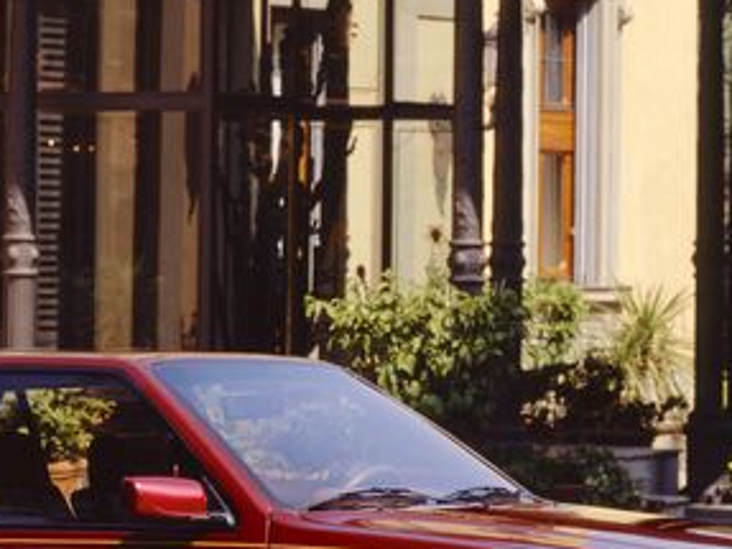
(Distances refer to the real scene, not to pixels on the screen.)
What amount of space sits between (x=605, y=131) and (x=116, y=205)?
358 inches

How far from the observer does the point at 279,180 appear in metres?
27.9

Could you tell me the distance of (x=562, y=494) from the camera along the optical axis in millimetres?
25400

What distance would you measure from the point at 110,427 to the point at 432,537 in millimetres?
1099

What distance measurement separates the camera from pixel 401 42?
28573 millimetres

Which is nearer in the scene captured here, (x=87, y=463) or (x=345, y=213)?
(x=87, y=463)

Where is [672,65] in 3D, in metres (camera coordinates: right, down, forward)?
(2.85, -1.95, 36.64)

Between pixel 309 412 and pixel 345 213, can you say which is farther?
pixel 345 213

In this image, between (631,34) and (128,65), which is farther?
(631,34)

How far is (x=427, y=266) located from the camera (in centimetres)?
2778

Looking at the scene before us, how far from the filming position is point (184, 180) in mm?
27099

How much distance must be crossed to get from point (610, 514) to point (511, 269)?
14.2 m

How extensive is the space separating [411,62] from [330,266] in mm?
1616

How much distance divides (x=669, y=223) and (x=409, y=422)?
24809mm

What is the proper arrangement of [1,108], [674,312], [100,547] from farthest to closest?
[674,312] → [1,108] → [100,547]

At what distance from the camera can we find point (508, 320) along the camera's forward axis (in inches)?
1000

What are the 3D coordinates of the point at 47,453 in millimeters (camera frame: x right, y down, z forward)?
(-944, 529, 11529)

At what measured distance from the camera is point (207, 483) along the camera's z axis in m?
11.2

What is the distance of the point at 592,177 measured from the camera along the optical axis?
35359mm

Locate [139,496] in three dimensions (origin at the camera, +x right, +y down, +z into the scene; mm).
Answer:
(-635, 621, 10901)

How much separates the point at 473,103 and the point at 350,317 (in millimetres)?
1608

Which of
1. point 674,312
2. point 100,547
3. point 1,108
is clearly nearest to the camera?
point 100,547

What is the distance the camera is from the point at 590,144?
35.4 m
